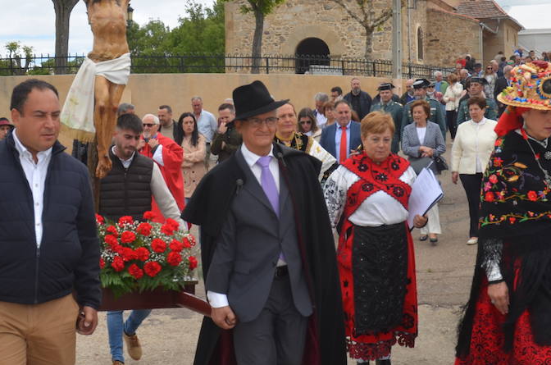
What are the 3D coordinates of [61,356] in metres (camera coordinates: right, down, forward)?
(-1.01, 0.82, 4.29)

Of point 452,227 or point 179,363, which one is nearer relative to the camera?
point 179,363

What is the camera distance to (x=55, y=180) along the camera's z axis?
428 centimetres

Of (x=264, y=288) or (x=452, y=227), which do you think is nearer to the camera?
(x=264, y=288)

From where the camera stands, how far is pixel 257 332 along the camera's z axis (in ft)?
15.7

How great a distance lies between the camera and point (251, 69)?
26.4 m

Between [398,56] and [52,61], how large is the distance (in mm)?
9737

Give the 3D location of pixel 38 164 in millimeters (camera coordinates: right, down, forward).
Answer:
(-1137, -89, 4287)

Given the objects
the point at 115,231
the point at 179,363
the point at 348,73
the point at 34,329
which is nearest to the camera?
the point at 34,329

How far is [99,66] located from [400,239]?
10.7 ft

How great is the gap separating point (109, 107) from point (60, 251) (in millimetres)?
3653

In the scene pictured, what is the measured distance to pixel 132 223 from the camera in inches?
220

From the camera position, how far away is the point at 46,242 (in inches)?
164

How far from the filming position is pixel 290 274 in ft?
15.9

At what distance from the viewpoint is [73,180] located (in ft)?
14.2

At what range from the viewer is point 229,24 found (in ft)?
148

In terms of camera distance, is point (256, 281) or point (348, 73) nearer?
point (256, 281)

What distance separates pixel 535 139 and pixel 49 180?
2.46 metres

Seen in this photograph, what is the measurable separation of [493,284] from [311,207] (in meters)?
1.09

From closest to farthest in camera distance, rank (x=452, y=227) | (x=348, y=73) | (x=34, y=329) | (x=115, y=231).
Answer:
(x=34, y=329)
(x=115, y=231)
(x=452, y=227)
(x=348, y=73)

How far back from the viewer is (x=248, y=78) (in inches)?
990

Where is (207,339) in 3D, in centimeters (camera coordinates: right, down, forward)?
(-39, 89, 506)

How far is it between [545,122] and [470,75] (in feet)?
60.9
